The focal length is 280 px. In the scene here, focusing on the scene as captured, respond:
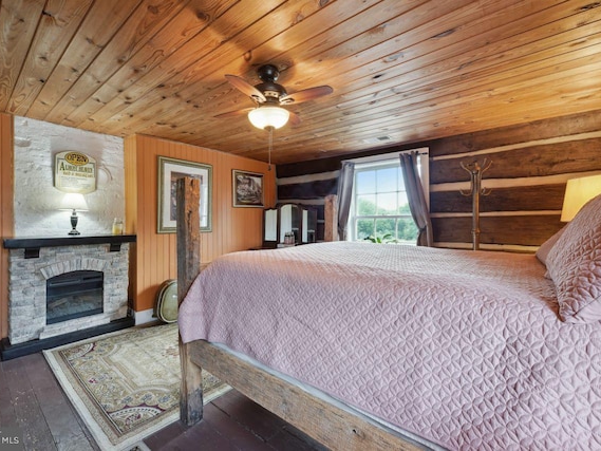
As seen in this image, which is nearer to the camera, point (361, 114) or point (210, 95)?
point (210, 95)

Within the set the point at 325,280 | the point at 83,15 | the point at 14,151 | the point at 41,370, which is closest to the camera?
the point at 325,280

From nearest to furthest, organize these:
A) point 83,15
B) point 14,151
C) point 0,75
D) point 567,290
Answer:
1. point 567,290
2. point 83,15
3. point 0,75
4. point 14,151

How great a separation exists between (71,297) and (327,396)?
10.6ft

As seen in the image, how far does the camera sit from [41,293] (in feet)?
9.00

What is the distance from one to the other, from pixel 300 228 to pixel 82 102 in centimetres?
315

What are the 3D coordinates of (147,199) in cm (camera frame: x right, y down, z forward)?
(-193, -33, 347)

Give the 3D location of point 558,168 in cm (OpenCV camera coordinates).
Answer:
(255, -57, 293)

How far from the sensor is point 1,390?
1994 millimetres

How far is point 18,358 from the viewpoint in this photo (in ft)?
8.15

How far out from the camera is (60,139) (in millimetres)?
3040

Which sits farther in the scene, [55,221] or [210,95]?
[55,221]

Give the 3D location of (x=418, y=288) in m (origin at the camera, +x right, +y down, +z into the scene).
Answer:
(0.40, 0.22, 0.98)

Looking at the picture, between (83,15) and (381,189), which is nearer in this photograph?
(83,15)

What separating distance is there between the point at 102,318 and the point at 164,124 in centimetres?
228

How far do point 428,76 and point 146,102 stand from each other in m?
2.32

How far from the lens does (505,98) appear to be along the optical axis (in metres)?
2.49

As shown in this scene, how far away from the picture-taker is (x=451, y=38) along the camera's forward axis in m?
1.65

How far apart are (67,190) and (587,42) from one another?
4.55 meters

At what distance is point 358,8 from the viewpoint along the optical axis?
1408mm

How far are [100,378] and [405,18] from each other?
3195mm

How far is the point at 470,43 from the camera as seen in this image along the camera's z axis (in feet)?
5.57

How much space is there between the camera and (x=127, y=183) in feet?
11.6
